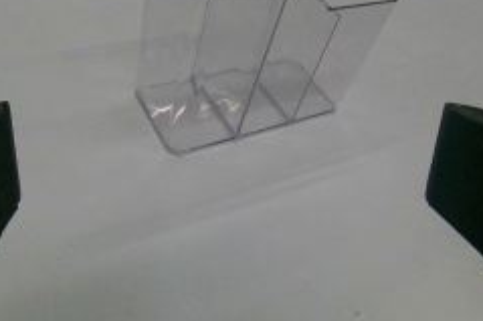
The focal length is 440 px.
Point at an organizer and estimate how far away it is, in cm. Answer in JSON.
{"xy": [267, 11], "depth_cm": 19.5}
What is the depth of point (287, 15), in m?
0.203
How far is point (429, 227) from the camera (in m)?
0.237
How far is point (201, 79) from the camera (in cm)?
20.9
